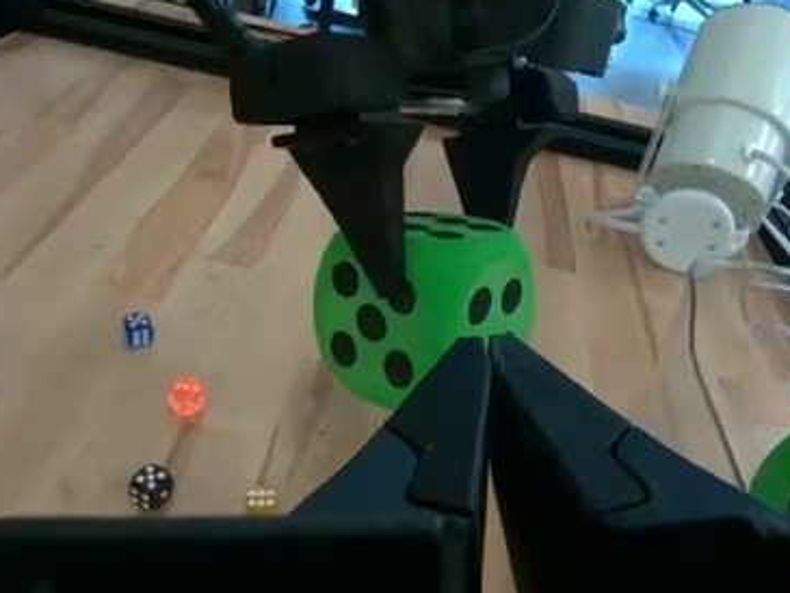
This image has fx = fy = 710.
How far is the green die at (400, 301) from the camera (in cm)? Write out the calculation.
Real size ≈ 10.4 cm
Edge pixels: (319, 345), (519, 237)
Apparent size = √((519 − 319)² + (345 − 237)²) = 227 px
Distance = focal length × real size / apparent size = 710 × 10.4 / 227 = 32.5 cm
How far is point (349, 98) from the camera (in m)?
0.237
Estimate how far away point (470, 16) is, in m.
0.286
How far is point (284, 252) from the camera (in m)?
0.477
